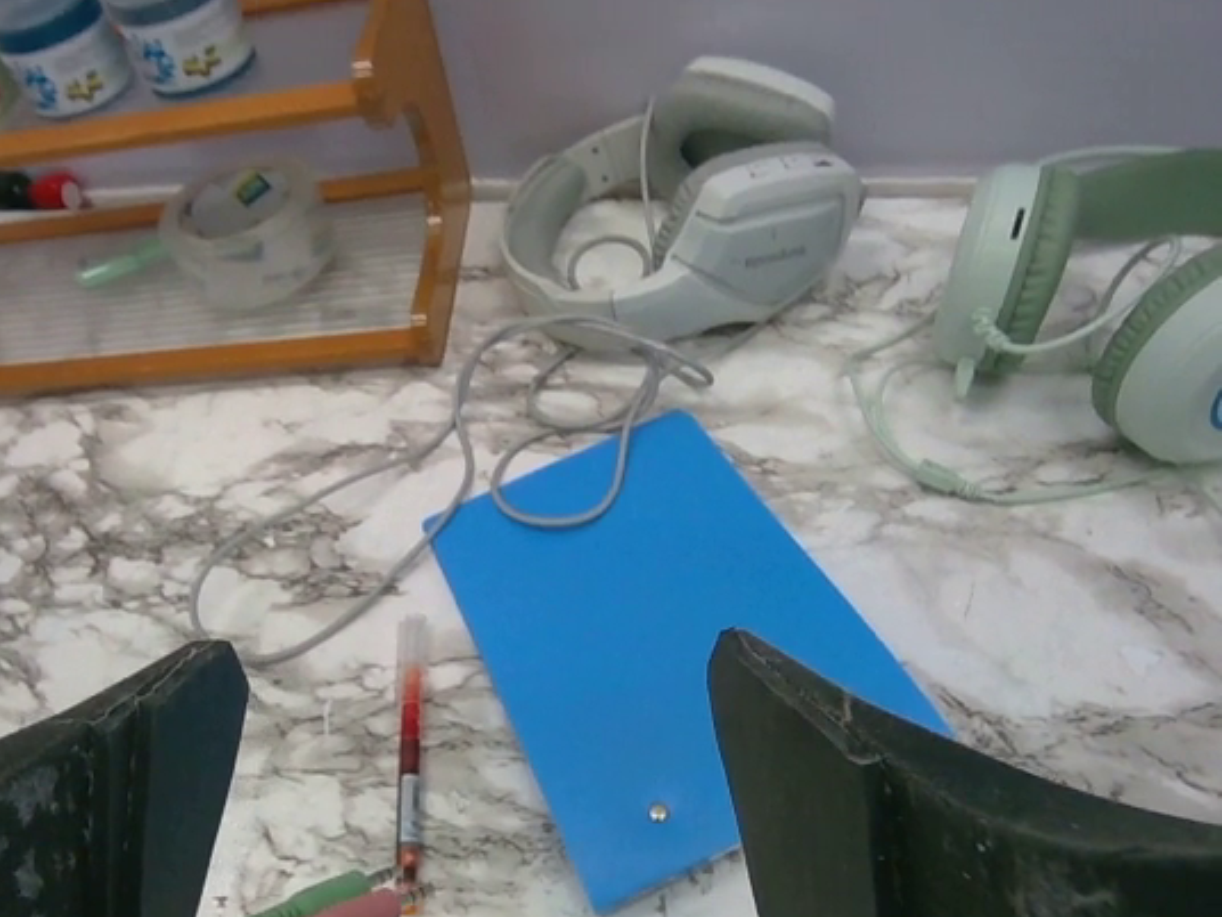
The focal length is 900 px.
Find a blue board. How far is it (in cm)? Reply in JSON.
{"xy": [675, 601], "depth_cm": 42.5}
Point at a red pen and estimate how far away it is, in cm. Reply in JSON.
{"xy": [411, 749], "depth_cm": 41.2}
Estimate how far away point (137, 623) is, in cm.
49.5
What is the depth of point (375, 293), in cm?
59.2
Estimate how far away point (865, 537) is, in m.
0.438
